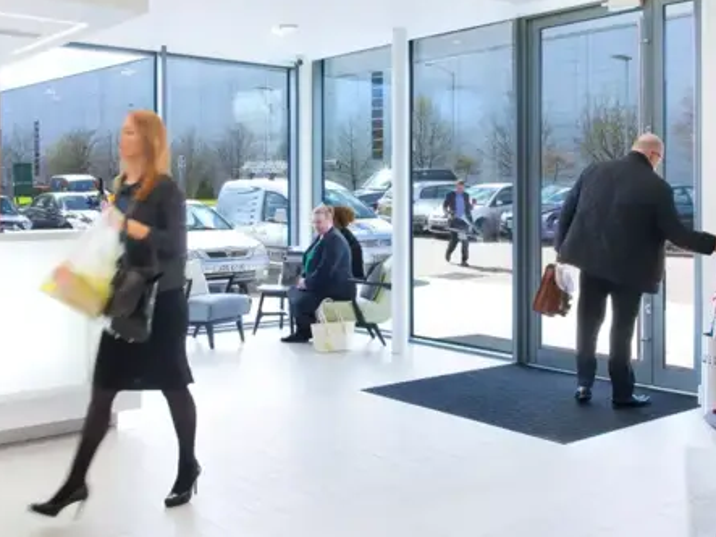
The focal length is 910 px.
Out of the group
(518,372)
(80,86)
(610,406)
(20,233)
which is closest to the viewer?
(20,233)

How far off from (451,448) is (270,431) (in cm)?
101

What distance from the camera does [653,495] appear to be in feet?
12.7

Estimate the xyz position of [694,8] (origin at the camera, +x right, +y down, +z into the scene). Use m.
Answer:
(2.19, -1.69, 5.80)

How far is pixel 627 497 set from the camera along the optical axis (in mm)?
3858

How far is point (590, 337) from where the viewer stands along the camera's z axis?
5.69 meters

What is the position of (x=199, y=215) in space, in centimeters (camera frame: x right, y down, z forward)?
(-153, -51, 885)

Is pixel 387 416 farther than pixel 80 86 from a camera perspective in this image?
No

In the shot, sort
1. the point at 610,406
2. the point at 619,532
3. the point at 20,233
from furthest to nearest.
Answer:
the point at 610,406
the point at 20,233
the point at 619,532

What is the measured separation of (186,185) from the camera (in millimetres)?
8780

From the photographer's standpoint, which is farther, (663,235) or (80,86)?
(80,86)

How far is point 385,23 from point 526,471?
418 cm

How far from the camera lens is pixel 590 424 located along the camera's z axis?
16.7ft

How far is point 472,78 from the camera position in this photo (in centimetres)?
751

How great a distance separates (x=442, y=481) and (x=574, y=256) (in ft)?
6.71

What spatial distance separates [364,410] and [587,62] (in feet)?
9.94

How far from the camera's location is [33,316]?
15.5 ft

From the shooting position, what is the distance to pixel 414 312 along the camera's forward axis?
8.37 meters

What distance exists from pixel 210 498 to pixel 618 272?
2.81 meters

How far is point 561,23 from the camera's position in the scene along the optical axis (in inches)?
263

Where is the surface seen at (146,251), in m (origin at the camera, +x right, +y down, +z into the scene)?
(-0.79, -0.06, 3.43)

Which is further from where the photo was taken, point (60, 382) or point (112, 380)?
point (60, 382)

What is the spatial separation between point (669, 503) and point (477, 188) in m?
4.16
